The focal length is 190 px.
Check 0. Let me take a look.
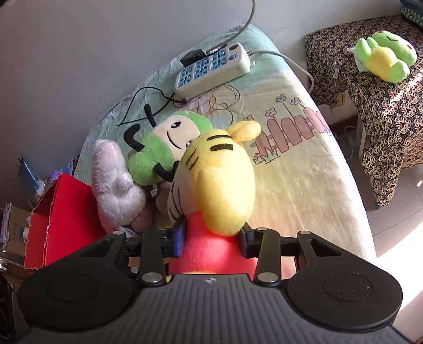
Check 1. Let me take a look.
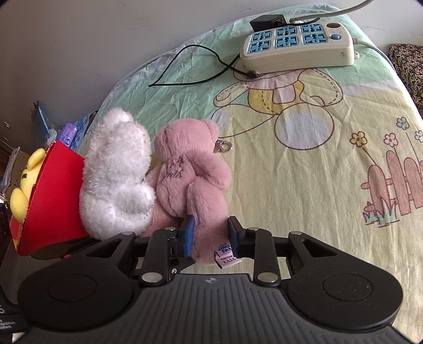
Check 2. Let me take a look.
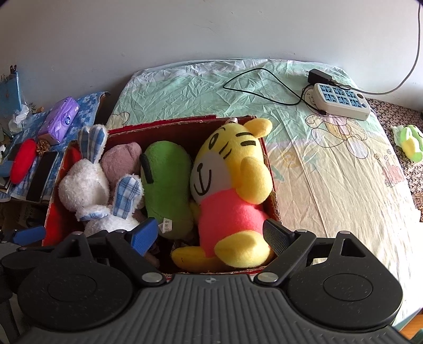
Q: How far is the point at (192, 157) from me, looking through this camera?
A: 30.4 centimetres
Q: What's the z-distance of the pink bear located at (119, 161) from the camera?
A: 24.4 centimetres
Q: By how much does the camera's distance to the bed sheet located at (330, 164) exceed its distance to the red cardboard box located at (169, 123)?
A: 10.0 centimetres
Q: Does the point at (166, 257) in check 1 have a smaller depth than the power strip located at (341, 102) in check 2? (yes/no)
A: yes
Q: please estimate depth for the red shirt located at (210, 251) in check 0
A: 10.5 centimetres
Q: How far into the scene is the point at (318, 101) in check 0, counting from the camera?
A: 75.3 centimetres
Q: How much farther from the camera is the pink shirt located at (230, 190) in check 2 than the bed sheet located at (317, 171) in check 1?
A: 4.3 centimetres
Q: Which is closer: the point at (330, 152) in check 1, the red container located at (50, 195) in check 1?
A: the point at (330, 152) in check 1
